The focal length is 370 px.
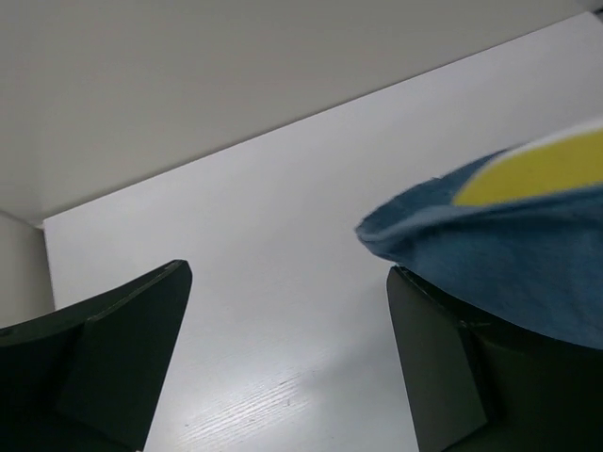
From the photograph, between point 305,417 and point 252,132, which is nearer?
point 305,417

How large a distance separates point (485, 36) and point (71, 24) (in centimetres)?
66.3

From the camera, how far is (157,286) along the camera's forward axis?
4.67 inches

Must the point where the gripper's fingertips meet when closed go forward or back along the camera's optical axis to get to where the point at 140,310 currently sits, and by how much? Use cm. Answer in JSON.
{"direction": "back", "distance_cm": 4.3}

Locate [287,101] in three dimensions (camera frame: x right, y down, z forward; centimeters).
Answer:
(-2.3, -21.4, 61.7)

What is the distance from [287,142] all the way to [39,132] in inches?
14.35

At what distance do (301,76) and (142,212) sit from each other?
13.55 inches

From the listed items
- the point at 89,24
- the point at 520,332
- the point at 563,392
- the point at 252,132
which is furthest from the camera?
the point at 252,132

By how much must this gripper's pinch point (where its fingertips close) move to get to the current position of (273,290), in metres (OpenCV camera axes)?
(-0.036, 0.075, 0.407)

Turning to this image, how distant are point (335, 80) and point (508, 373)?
622 millimetres

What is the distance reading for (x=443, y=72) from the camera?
688 mm

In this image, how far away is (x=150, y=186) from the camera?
639 millimetres

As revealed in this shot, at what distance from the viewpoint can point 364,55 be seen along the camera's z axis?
0.59 metres

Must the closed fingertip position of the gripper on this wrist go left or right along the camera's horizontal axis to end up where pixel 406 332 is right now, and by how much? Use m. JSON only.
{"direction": "right", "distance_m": 0.041}

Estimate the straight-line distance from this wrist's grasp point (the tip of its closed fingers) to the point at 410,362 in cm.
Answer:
5.8

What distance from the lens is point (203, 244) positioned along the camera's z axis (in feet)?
1.94

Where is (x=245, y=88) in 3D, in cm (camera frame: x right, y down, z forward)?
(-8.5, -21.4, 55.8)

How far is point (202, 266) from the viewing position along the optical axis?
1.898ft

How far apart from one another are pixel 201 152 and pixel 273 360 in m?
0.37

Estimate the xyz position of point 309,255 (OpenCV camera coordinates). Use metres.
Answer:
(0.012, 0.040, 0.573)

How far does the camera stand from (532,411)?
5.8cm

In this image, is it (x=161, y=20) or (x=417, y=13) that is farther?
(x=417, y=13)

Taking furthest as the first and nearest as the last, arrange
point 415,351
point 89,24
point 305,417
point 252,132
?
point 252,132, point 305,417, point 89,24, point 415,351

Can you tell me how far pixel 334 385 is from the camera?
0.50 m

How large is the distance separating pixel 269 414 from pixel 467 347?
18.85 inches

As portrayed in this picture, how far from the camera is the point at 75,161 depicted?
1.800ft

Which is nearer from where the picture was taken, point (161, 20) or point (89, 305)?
point (89, 305)
